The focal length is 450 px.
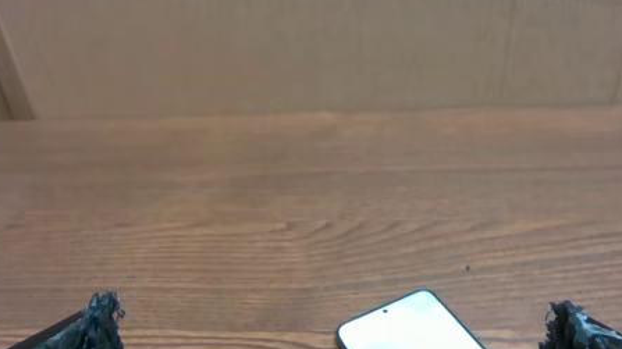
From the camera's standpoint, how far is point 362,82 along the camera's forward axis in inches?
23.52

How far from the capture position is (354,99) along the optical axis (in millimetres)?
611

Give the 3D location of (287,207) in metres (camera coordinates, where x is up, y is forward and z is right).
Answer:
(-0.031, 0.429, -0.022)

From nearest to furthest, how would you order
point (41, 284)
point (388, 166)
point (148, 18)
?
1. point (41, 284)
2. point (388, 166)
3. point (148, 18)

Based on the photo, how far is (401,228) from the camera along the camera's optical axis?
0.387 m

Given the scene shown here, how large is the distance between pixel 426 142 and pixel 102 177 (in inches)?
14.43

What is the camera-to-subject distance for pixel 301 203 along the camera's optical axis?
1.422ft

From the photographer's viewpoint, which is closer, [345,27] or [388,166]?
[388,166]

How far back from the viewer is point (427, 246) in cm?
36.2

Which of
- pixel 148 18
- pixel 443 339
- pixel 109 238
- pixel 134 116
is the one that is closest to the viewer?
pixel 443 339

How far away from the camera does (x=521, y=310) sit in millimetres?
298

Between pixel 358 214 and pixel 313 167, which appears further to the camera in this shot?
pixel 313 167

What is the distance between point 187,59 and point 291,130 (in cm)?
17.4

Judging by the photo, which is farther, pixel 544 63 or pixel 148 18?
pixel 148 18

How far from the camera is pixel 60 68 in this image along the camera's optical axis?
0.642 meters

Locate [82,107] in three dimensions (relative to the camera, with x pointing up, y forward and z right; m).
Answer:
(0.096, 0.668, -0.327)

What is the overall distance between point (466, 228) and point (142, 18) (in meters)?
0.479

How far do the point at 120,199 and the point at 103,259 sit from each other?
0.094 meters

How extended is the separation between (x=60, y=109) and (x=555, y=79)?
2.258 ft

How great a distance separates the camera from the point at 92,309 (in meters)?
0.090

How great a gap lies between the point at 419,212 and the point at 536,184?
0.407 feet

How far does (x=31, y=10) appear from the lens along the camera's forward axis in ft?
1.988

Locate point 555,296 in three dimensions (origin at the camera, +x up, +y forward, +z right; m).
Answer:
(-0.086, 0.305, 0.171)
